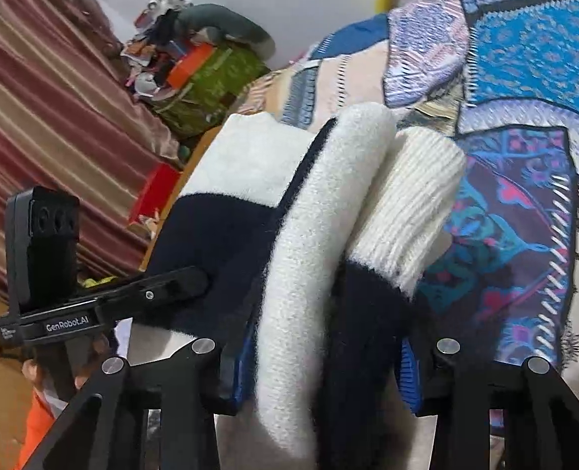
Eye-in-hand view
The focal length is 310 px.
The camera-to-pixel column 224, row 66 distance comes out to 1456 mm.
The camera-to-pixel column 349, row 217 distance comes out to 96 mm.
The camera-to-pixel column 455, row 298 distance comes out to 200 mm.
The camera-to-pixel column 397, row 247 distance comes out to 95 mm.
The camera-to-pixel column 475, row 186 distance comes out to 229 mm.
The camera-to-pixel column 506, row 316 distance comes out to 178 mm.
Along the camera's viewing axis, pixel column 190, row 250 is 195 mm out.
